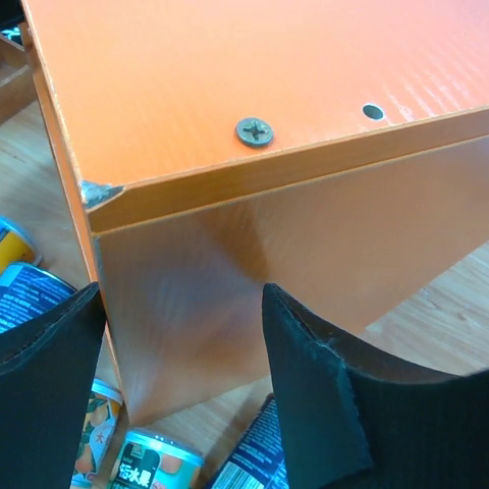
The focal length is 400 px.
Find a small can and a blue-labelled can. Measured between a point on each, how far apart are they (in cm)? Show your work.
Small can: pixel (153, 460), depth ≈ 29.4 cm
Blue-labelled can: pixel (255, 466), depth ≈ 29.1 cm
Gap across the image ≈ 7.6 cm
Depth gap = 29.4 − 29.1 = 0.3 cm
Distance = √(gap across the image² + depth gap²) = √(7.6² + 0.3²) = 7.6 cm
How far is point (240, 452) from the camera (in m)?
0.30
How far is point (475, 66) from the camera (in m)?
0.11
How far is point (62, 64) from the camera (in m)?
0.10
